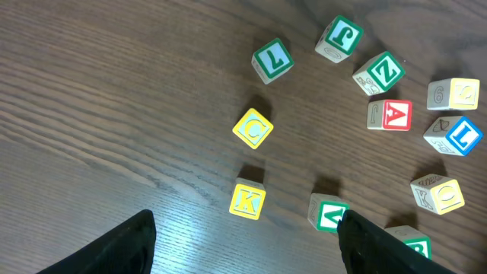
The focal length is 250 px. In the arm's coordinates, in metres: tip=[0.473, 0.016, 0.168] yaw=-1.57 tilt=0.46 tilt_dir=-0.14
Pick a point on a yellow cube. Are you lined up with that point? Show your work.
Yellow cube: pixel (253, 129)
Spot straight below the gripper: (233, 167)
Offset right in the image ≈ 0.017 m
Offset up in the image ≈ 0.042 m
Image right, in the arm's axes = (cos(yaw), sin(yaw)) = (cos(-1.57), sin(-1.57)) = (0.001, -1.000)
Image up, in the arm's axes = (-sin(yaw), cos(yaw)) = (1.000, 0.001)
Move = offset right × image right + offset up × image up = 0.017 × (0.001, -1.000) + 0.042 × (1.000, 0.001) = (0.042, -0.017) m
New position = tip + move = (0.473, 0.016) + (0.042, -0.017) = (0.515, -0.001) m
Distance to move = √(0.042² + (-0.017)²) = 0.045 m
Lined up (within 0.02 m)? 0.045 ≥ 0.02, so no
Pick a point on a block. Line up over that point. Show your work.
Block: pixel (453, 135)
Spot straight below the gripper: (233, 167)
Offset right in the image ≈ 0.221 m
Offset up in the image ≈ 0.037 m
Image right, in the arm's axes = (cos(yaw), sin(yaw)) = (cos(-1.57), sin(-1.57)) = (0.001, -1.000)
Image up, in the arm's axes = (-sin(yaw), cos(yaw)) = (1.000, 0.001)
Move = offset right × image right + offset up × image up = 0.221 × (0.001, -1.000) + 0.037 × (1.000, 0.001) = (0.037, -0.221) m
New position = tip + move = (0.473, 0.016) + (0.037, -0.221) = (0.510, -0.205) m
Distance to move = √(0.037² + (-0.221)²) = 0.224 m
Lined up before the move (within 0.02 m)? 0.224 ≥ 0.02, so no
